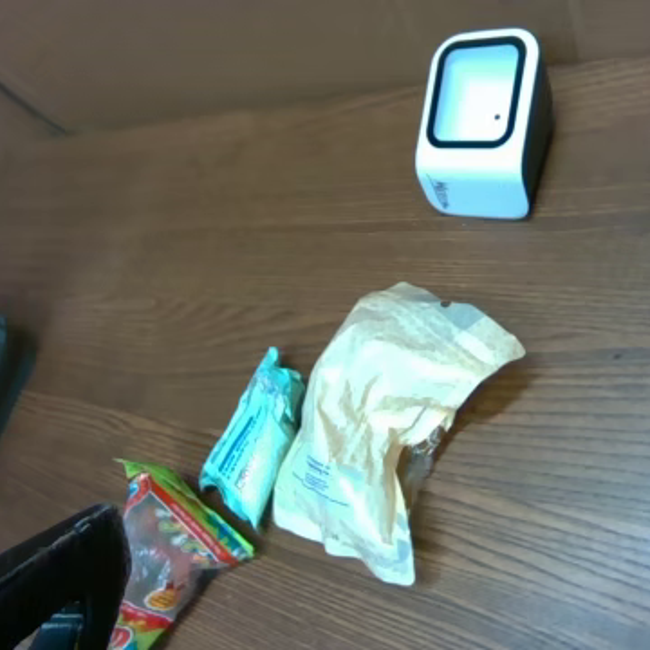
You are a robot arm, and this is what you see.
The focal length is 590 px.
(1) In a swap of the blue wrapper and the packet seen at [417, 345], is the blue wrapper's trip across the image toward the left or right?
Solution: right
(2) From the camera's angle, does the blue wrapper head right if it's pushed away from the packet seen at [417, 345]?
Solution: no
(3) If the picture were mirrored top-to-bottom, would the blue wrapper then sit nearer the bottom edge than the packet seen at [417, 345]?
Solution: no
